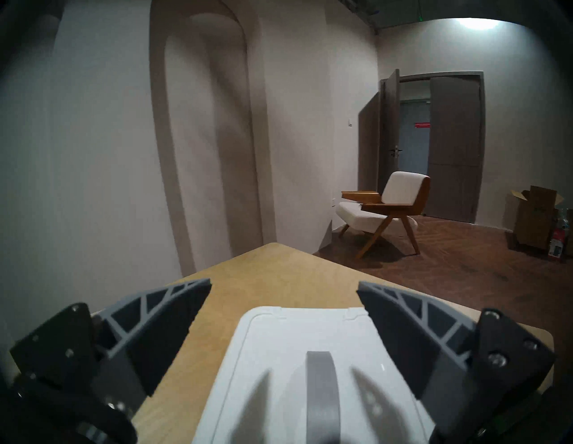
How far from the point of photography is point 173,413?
0.176 meters

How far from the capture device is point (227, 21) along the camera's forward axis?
1.353m

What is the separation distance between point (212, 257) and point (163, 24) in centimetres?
159.9

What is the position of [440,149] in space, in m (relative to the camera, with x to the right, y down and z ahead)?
(2.316, -1.060, 2.927)

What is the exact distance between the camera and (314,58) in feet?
5.908

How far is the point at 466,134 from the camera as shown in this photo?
8.631 ft

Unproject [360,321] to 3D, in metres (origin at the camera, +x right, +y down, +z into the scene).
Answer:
(0.102, 0.133, 0.278)

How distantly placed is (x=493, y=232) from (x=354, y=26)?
3403 mm

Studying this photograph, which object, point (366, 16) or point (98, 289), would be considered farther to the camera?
point (366, 16)

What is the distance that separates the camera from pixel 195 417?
0.574 feet

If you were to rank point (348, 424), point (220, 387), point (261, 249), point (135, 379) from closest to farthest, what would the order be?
point (135, 379), point (348, 424), point (220, 387), point (261, 249)

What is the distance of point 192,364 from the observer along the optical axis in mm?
237

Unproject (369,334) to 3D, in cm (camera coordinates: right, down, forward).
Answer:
(10.6, 13.9, 25.3)

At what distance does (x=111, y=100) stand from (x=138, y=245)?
2.364ft

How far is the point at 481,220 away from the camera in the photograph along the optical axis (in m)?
2.729

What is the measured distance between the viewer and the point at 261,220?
1.877 metres

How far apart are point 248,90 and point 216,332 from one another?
175.9cm

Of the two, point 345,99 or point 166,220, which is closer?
point 166,220

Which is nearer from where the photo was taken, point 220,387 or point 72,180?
point 220,387

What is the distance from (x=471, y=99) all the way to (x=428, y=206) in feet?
5.549

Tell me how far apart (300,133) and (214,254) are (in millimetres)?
1206

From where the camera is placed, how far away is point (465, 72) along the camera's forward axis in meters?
2.376

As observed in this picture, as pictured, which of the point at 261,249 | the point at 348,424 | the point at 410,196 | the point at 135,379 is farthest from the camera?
the point at 410,196
